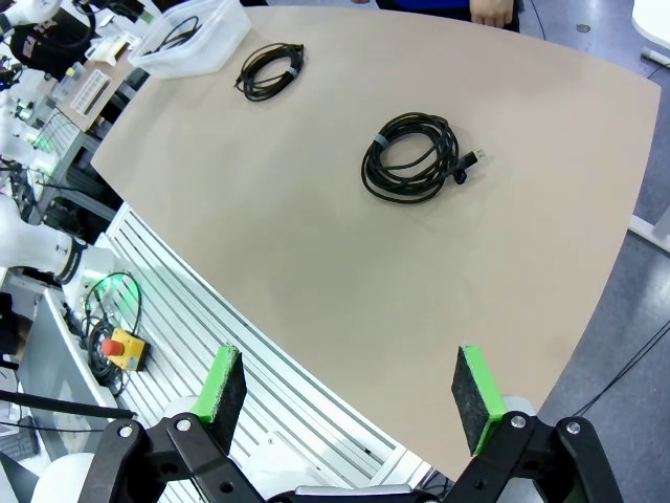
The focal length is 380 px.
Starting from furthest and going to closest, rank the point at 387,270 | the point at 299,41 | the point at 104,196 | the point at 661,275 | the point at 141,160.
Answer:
the point at 104,196 > the point at 661,275 > the point at 141,160 > the point at 299,41 > the point at 387,270

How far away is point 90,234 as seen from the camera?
6.990ft

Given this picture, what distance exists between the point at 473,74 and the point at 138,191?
0.698 m

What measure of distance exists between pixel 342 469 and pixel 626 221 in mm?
532

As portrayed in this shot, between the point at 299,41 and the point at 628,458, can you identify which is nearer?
the point at 299,41

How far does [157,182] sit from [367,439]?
0.635 metres

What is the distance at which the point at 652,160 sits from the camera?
3.610 ft

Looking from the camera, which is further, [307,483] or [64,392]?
[64,392]

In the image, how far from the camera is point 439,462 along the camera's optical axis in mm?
355

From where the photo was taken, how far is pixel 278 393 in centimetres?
61.8

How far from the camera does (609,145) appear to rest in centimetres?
38.2

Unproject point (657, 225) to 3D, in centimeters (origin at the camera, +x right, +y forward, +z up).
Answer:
(112.8, 97.7, 11.7)

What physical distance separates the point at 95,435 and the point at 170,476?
0.874 metres

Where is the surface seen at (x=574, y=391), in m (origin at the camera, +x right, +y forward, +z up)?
(0.788, 1.027, -0.437)

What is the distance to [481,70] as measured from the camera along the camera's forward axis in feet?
1.626

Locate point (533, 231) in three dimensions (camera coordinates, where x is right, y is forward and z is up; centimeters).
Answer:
(22.8, 39.7, 3.3)

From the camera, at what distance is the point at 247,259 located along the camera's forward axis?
1.799 feet

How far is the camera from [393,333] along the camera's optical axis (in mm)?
426

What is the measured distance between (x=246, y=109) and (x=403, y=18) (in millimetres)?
347

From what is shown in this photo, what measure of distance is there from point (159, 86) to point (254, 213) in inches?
24.81

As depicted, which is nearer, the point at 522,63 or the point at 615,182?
the point at 615,182

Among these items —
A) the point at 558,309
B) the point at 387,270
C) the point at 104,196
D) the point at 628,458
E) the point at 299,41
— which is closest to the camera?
the point at 558,309

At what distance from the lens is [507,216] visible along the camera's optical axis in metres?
0.415
